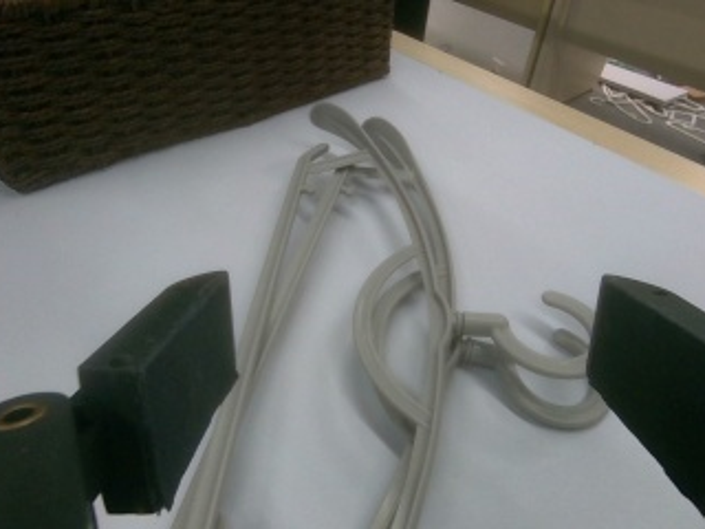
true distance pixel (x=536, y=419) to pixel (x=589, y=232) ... 172 millimeters
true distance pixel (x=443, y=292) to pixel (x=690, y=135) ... 2074 millimeters
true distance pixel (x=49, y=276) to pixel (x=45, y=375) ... 75 millimeters
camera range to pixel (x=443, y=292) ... 293 millimeters
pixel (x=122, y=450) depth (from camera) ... 68 millimeters
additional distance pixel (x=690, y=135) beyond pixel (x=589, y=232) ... 1489 millimeters
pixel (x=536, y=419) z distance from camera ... 238 millimeters
